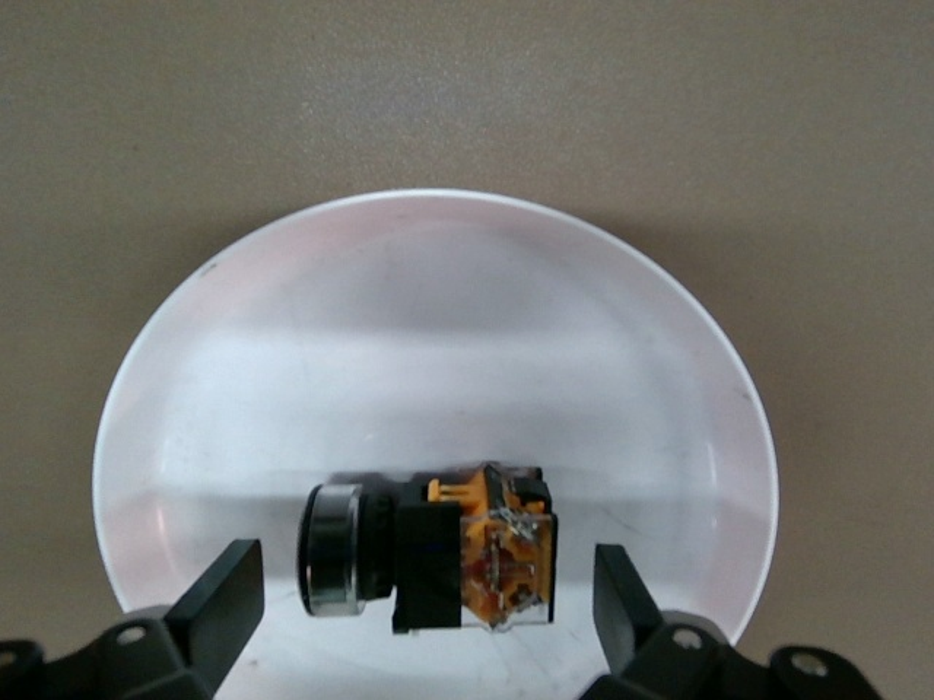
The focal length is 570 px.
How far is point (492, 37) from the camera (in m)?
0.137
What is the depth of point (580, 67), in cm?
13.9
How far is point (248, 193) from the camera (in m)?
0.147
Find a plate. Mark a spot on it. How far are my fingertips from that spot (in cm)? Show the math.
Where the fingertips would meet: pixel (433, 557), depth ≈ 16.4 cm
Plate: pixel (403, 331), depth ≈ 15.3 cm
Forward = object depth − fingertip depth = 15.3 − 16.4 = -1.1 cm
Right of the fingertips ≈ -0.7 cm
Down from the fingertips ≈ -6.5 cm
Straight-line distance = √(forward² + right² + down²) = √((-1.1)² + (-0.7)² + (-6.5)²) = 6.6 cm
